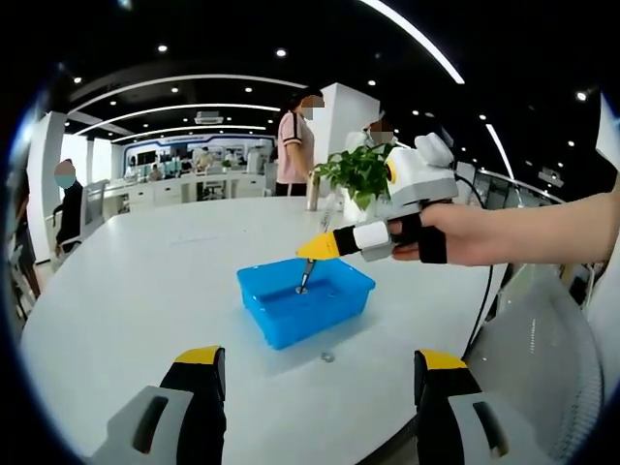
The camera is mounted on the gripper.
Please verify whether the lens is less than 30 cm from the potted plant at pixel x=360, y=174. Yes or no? No
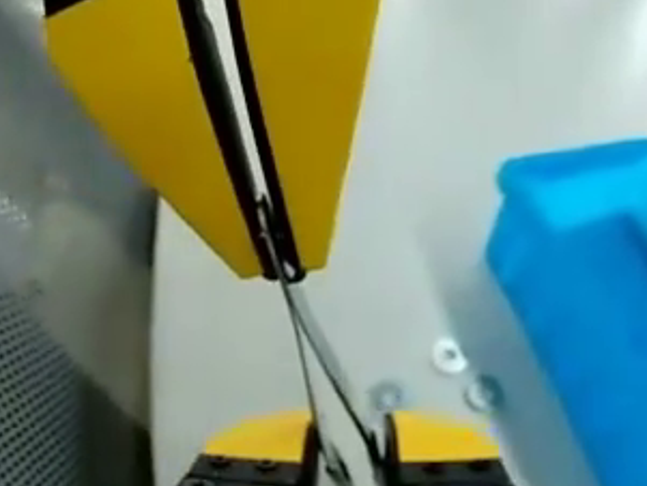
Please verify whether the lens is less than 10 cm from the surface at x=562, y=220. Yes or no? No
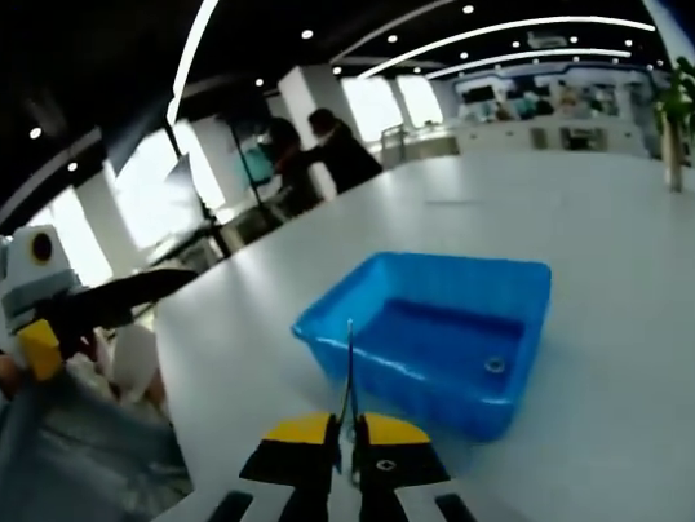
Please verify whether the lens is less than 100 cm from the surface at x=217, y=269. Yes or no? Yes
